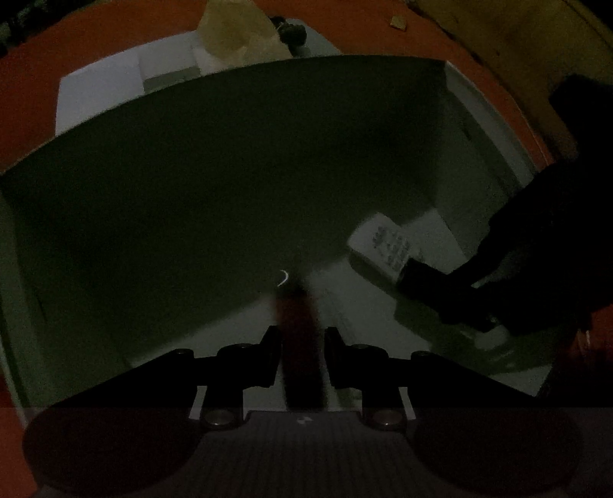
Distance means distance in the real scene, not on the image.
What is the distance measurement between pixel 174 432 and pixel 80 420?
27 mm

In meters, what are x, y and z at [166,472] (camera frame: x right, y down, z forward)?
(-0.025, 0.038, 0.038)

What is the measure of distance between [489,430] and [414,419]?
19mm

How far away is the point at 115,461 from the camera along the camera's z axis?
0.121ft

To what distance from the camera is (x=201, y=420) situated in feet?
0.185

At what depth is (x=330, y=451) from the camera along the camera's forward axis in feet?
0.160

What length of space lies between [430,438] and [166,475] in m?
0.053

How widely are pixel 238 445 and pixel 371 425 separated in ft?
0.098

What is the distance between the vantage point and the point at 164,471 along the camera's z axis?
38mm

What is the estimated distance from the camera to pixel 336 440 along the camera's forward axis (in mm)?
52

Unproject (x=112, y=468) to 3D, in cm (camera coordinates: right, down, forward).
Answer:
(-3.6, 3.8, 3.5)

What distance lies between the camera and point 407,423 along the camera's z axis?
0.055 meters

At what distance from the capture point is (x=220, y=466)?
0.043m

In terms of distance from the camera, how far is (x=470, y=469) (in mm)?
37

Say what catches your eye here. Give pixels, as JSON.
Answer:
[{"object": "tan scrap", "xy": [398, 21]}, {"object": "slim red-brown stick", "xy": [297, 310]}, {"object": "crumpled pale bag", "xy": [238, 34]}, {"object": "white box", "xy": [494, 126]}, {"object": "large dark panel", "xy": [229, 172]}, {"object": "remote", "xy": [387, 245]}]
